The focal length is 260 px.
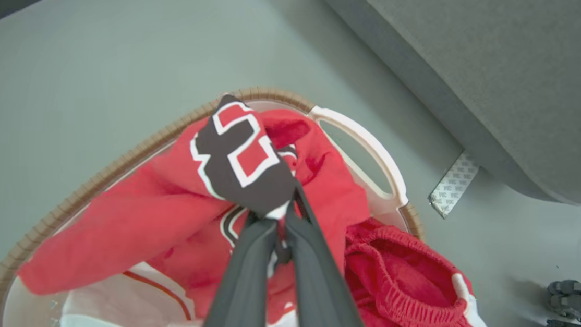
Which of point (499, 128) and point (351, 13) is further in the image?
point (351, 13)

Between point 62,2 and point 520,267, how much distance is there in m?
0.854

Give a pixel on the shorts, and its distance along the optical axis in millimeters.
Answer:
(400,274), 201 millimeters

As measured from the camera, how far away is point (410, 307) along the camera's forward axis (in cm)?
16.8

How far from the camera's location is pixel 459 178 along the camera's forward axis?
0.440 m

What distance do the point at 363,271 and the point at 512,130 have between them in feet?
0.892

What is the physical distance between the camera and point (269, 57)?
1.376ft

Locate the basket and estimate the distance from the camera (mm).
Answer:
(98, 181), 175 mm

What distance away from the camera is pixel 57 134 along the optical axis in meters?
0.313

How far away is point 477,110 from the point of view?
0.333m

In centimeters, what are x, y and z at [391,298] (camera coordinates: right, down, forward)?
(6.9, 9.2, 17.4)

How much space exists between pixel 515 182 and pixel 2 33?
2.582 ft

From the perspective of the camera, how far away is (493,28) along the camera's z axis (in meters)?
0.263

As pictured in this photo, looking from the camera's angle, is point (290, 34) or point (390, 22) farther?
point (290, 34)

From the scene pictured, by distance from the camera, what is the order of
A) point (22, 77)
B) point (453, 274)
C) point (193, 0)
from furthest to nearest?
point (193, 0)
point (22, 77)
point (453, 274)

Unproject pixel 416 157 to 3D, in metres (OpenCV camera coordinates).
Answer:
(0.209, -0.010, 0.433)

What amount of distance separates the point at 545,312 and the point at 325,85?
52.4 centimetres

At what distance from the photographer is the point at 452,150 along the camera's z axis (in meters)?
0.454

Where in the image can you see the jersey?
(139,221)

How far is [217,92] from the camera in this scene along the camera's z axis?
15.03 inches
